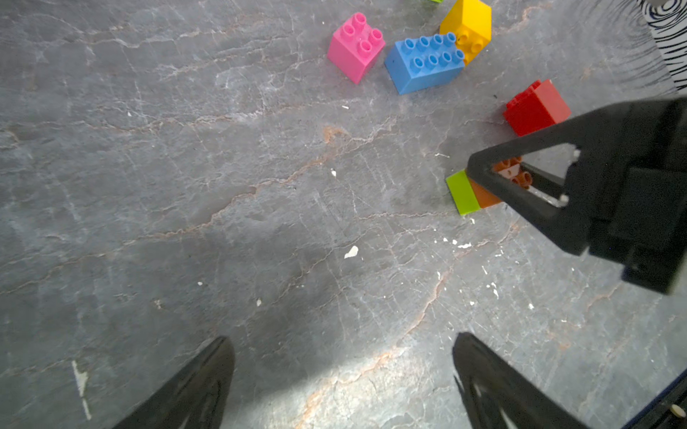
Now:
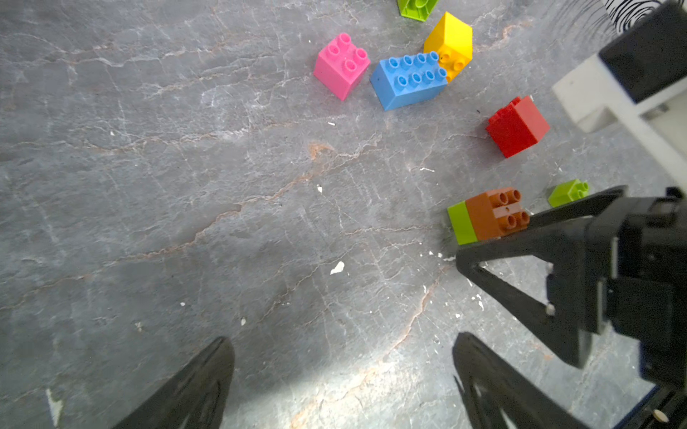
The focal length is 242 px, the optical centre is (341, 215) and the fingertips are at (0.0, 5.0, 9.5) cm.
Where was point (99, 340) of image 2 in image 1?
[121, 315]
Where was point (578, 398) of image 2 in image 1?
[594, 390]
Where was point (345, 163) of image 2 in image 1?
[359, 148]
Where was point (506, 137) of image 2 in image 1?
[524, 123]
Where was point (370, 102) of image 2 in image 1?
[385, 85]
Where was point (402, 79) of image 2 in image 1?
[418, 60]
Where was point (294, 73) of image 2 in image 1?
[307, 55]
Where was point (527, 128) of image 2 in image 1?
[547, 113]
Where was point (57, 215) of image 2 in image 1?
[78, 193]
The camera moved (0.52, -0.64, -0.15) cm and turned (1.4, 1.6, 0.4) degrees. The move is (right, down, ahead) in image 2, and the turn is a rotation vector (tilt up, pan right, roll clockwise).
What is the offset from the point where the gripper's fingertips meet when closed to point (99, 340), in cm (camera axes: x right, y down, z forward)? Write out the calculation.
Match in image 1: (121, 315)
Lens distortion: small, but non-square pixels can throw off triangulation
Depth by eye ≈ 11.7 cm
Right of the camera ≈ -11.7 cm
Down from the camera ≈ 5.7 cm
From the fingertips = (right, down, depth) - fingertips = (-11.7, 5.7, 11.7) - (0.0, 5.0, 9.5) = (-11.7, 0.7, 2.2) cm
Between the fingers? no
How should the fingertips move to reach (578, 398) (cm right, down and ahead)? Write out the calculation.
Match in image 1: (594, 390)
Lens distortion: small
With the camera's turn undone = (594, 390) rotated by (-1.4, -1.6, -0.4) degrees = (586, 392)
Disparity in x = 586 - 578 = 8 px, too small to triangulate
Depth by eye ≈ 21.1 cm
Right of the camera ≈ 20.8 cm
Down from the camera ≈ 15.1 cm
From the fingertips = (right, down, depth) - fingertips = (20.8, 15.1, 21.1) - (0.0, 5.0, 9.5) = (20.8, 10.1, 11.6) cm
Between the fingers? no
